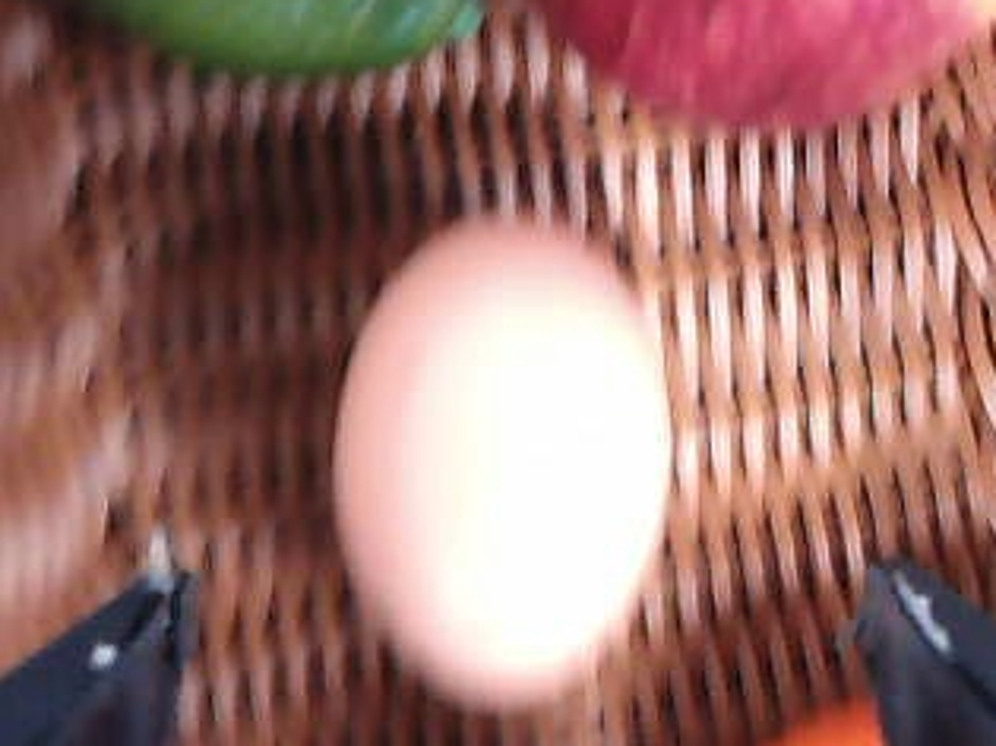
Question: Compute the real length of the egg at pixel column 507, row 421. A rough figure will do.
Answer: 0.06 meters

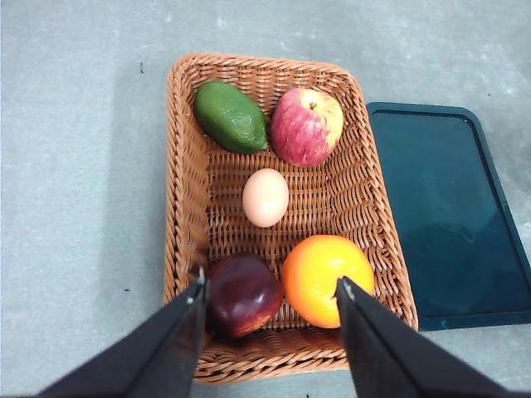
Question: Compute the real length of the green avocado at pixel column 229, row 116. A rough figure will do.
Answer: 0.08 meters

